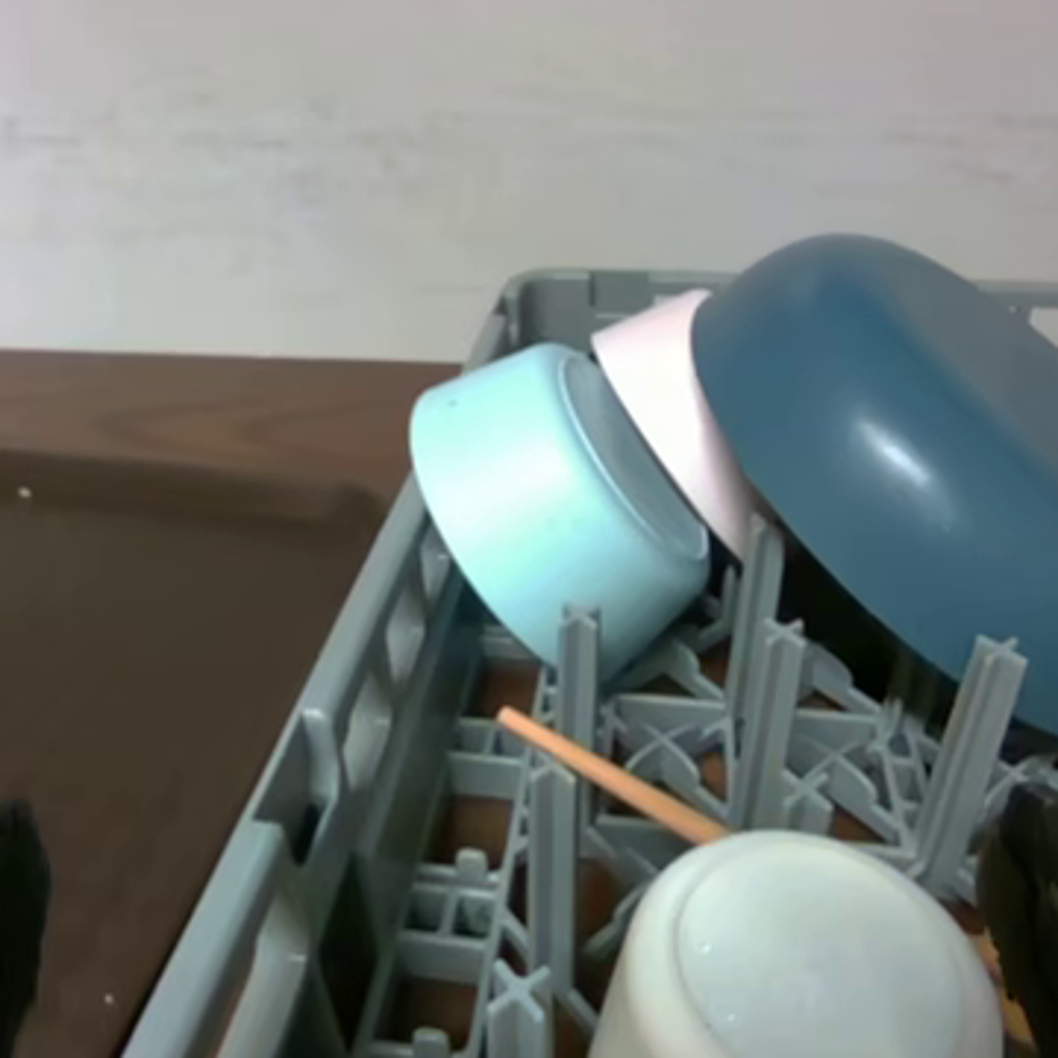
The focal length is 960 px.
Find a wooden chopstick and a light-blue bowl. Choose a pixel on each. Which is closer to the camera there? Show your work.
Wooden chopstick: pixel (589, 765), depth ≈ 20.8 cm
Light-blue bowl: pixel (571, 527), depth ≈ 28.5 cm
Depths: 20.8 < 28.5
Closer: wooden chopstick
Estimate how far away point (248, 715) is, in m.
0.352
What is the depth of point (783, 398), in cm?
27.2
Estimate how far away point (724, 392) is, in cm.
28.6
